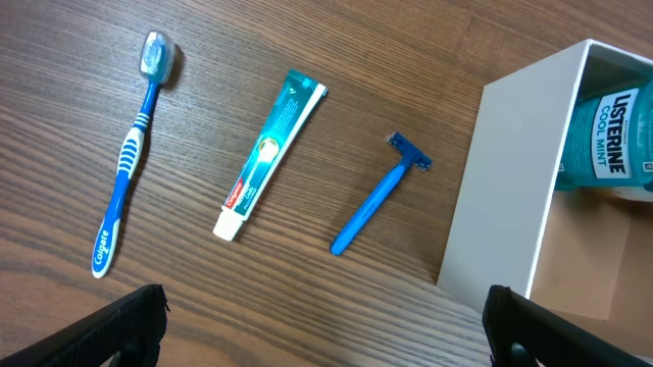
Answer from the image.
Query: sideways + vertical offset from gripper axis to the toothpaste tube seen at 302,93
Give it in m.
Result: 0.019 meters to the left, 0.022 meters up
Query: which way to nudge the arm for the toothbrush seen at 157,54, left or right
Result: left
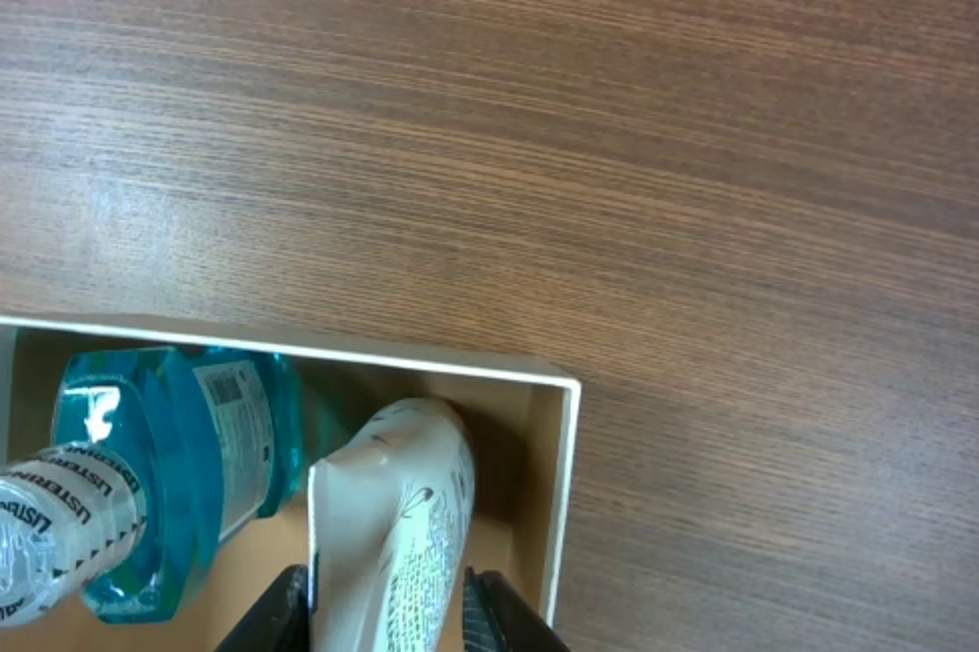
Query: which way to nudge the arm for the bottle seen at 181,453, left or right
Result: left
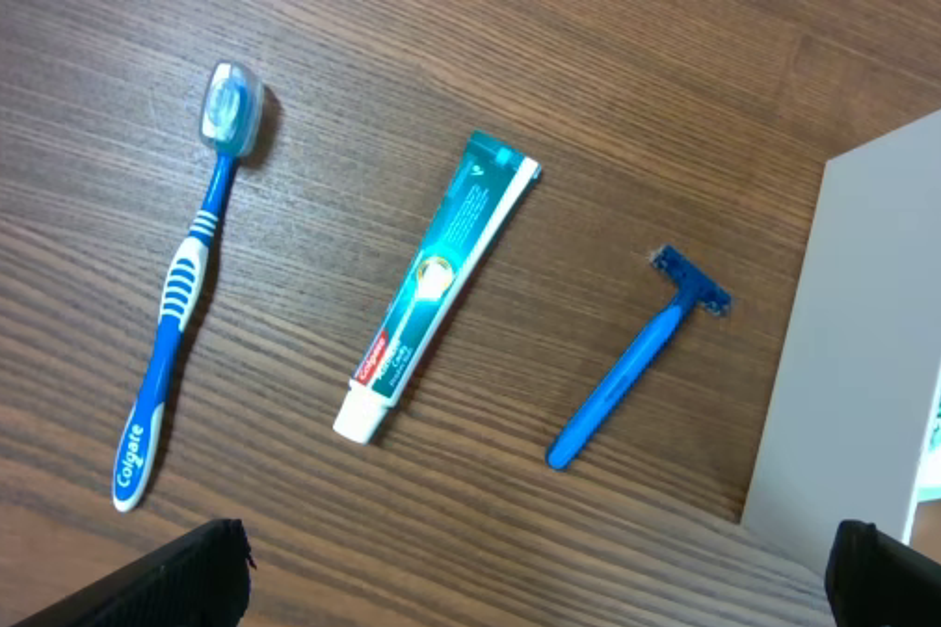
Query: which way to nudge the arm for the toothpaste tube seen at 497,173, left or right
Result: left
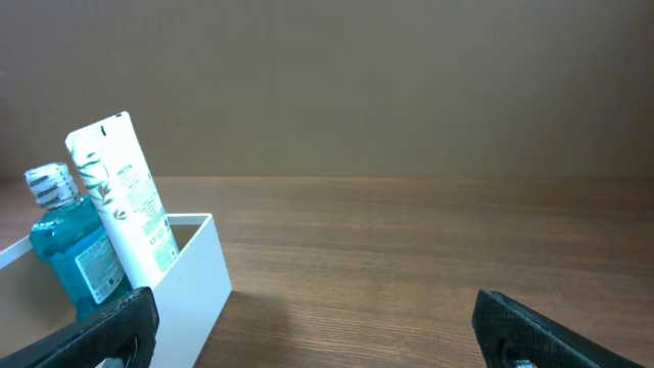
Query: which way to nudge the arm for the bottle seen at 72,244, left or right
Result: left
